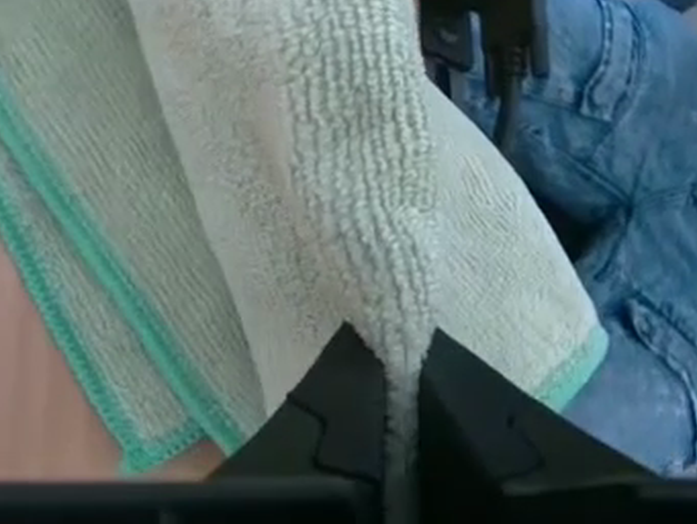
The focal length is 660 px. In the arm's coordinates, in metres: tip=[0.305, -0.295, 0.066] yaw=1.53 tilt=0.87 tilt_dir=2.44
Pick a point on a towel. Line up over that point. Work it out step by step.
Towel: at (244, 189)
Where the gripper would land: (221, 375)
Gap right in the image ≈ -0.012 m, after correcting for the viewing angle (in raw pixels, the point is right of the landing spot)
Gap up in the image ≈ 0.035 m
Image right, in the arm's axes = (cos(yaw), sin(yaw)) = (cos(1.53), sin(1.53)) = (0.041, 0.999)
Image up, in the arm's axes = (-sin(yaw), cos(yaw)) = (-0.999, 0.041)
Move = gap right · image right + gap up · image up = -0.012 · (0.041, 0.999) + 0.035 · (-0.999, 0.041) = (-0.035, -0.011) m
New position = tip + move = (0.305, -0.295) + (-0.035, -0.011) = (0.270, -0.306) m
Length of the move = √((-0.035)² + (-0.011)²) = 0.037 m
Already lined up (within 0.02 m)? 0.037 ≥ 0.02, so no
